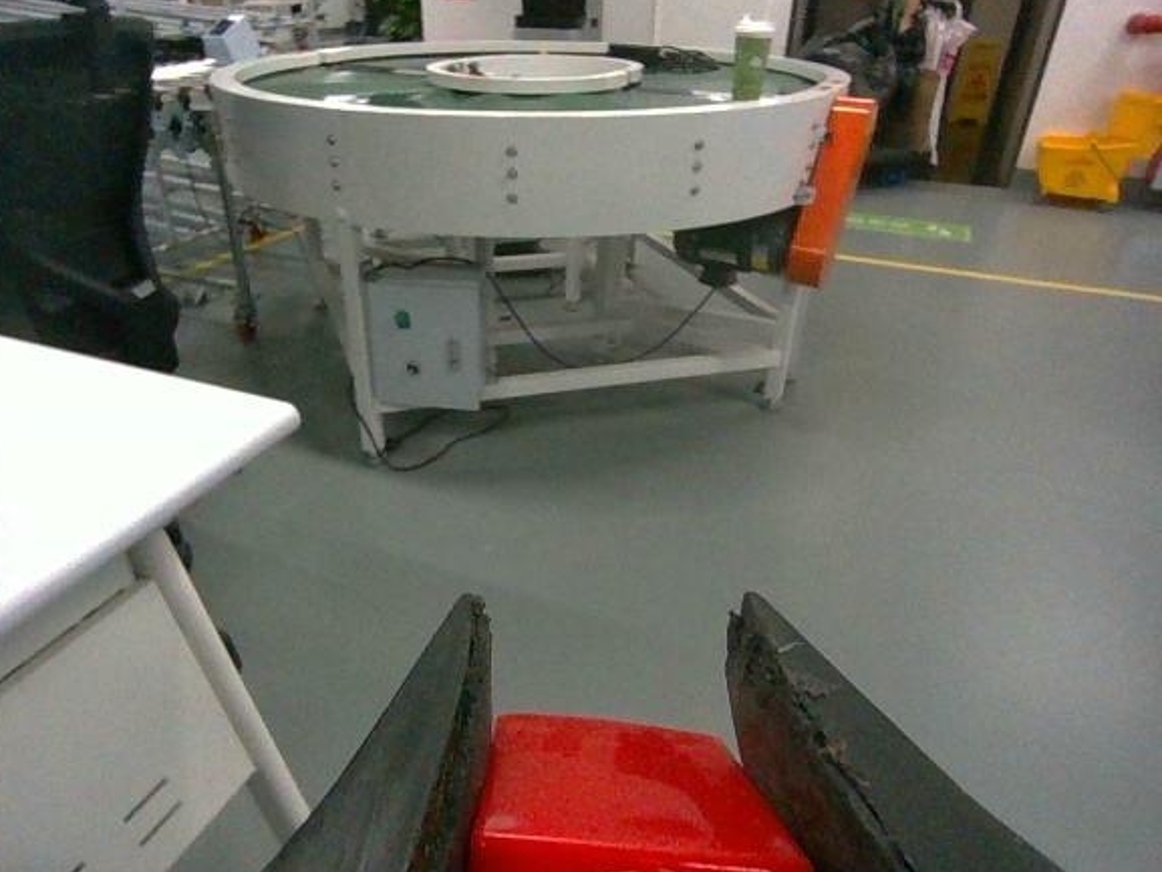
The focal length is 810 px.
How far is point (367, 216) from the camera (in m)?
1.707
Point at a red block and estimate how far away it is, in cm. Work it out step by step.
Position in the image: (639, 822)
Opposite edges: (476, 819), (780, 819)
Size in pixels = 780 - 476 = 304 px
True size ~ 2.9 cm
Distance from the camera = focal length * true size / size in pixels = 810 * 2.9 / 304 = 7.7 cm
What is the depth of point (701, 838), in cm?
7.3
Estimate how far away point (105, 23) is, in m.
1.334
